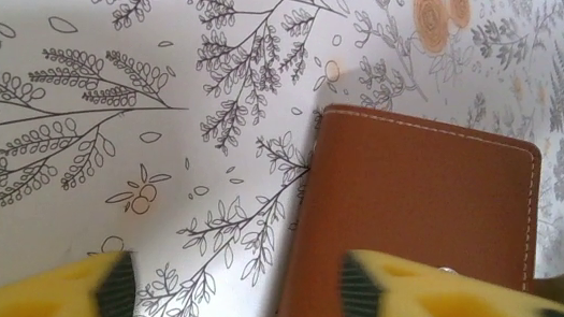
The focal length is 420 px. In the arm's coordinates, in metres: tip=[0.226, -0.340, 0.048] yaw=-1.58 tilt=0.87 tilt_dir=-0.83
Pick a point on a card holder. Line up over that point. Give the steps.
Card holder: pixel (409, 222)
Spot straight below the gripper: (163, 248)
Error right in the picture: about 0.071 m
Error up in the picture: about 0.003 m
Picture right, in the arm's axes = (cos(yaw), sin(yaw)) = (cos(-1.58), sin(-1.58)) = (-0.009, -1.000)
Picture up, in the arm's axes = (-sin(yaw), cos(yaw)) = (1.000, -0.009)
Move = error right * picture right + error up * picture up = 0.071 * (-0.009, -1.000) + 0.003 * (1.000, -0.009) = (0.002, -0.071) m
New position = tip + move = (0.226, -0.340) + (0.002, -0.071) = (0.228, -0.411) m
Length of the move = sqrt(0.002^2 + (-0.071)^2) = 0.071 m
Lined up already (within 0.02 m)? 0.071 >= 0.02, so no
